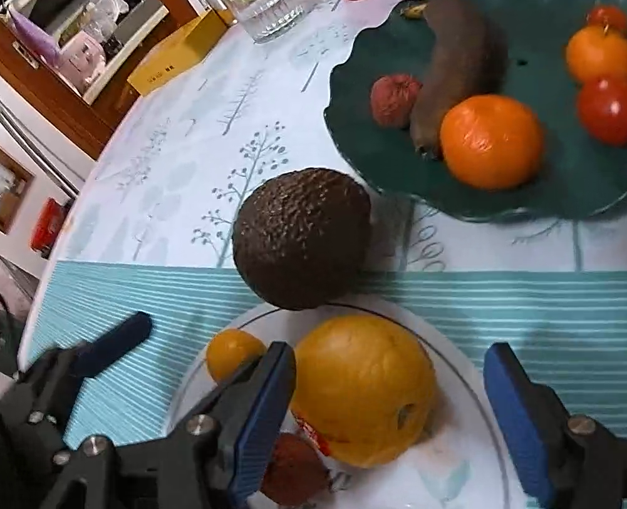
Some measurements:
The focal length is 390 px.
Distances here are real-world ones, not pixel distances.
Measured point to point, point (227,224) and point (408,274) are 0.145 m apart.
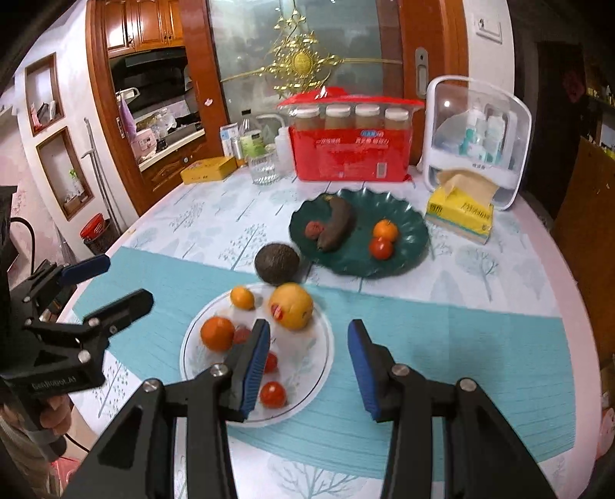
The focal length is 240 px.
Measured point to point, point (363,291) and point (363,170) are 0.343 m apart.
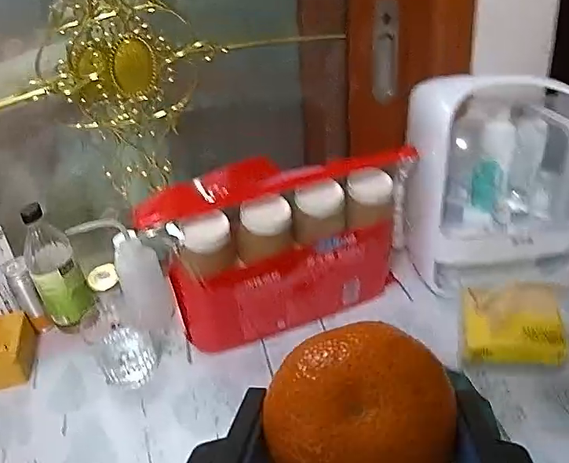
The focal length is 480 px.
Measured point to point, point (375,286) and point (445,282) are 0.101 m apart.
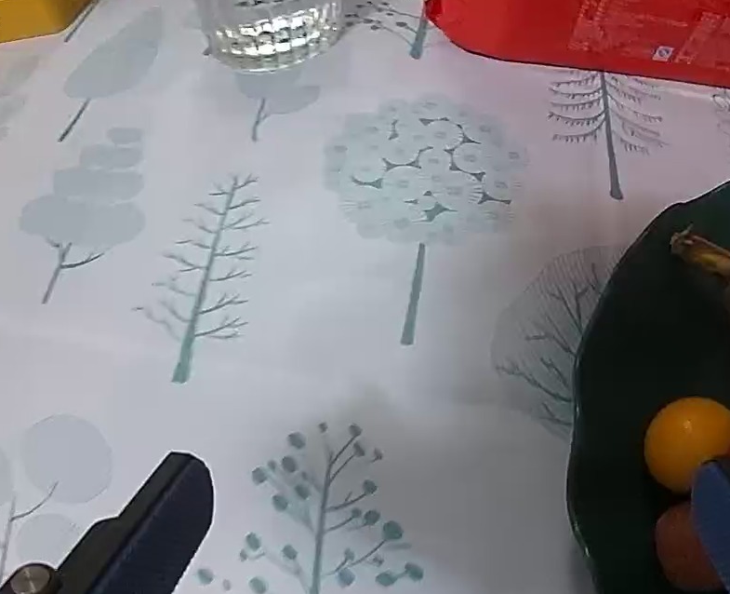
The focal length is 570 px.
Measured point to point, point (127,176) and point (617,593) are 0.259 m apart.
